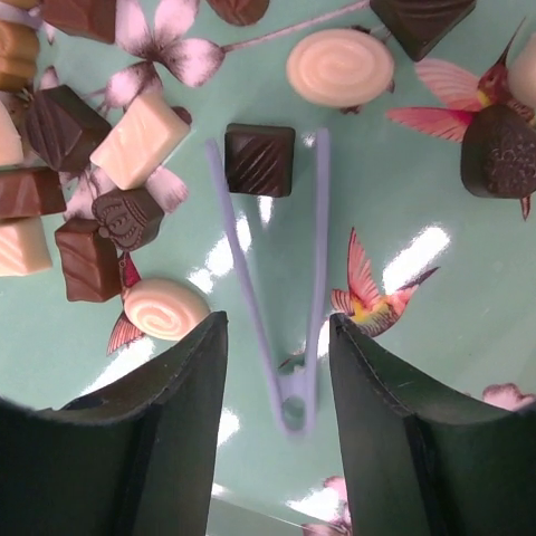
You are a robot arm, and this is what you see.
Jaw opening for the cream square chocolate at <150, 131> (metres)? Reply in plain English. The physical width of the cream square chocolate at <150, 131> comes out to 0.021m.
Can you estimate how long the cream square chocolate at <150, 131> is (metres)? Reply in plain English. Taking its longest dimension, the cream square chocolate at <150, 131> measures about 0.036m.
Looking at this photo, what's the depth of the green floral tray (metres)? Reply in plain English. The green floral tray lies at roughly 0.181m from the camera.
